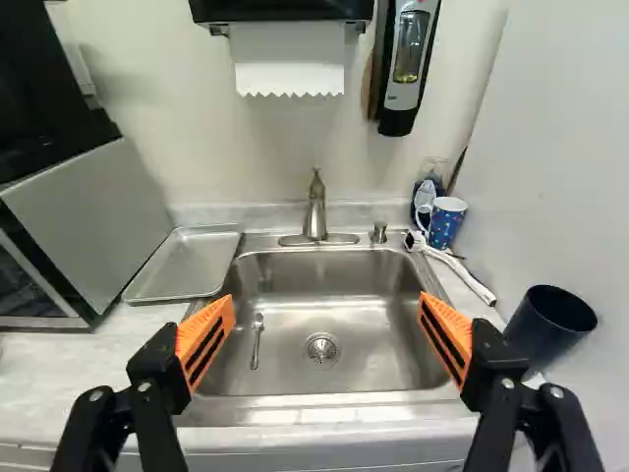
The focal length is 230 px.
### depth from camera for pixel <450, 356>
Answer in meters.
0.135

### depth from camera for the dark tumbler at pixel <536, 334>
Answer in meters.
0.349

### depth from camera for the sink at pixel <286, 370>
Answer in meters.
0.658

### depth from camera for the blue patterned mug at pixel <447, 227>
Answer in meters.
0.667

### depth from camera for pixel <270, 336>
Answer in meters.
0.736

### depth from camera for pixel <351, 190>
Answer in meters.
0.789

